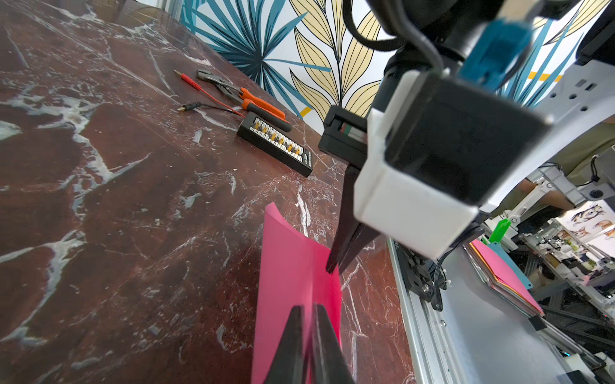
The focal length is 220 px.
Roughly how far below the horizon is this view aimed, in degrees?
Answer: 30°
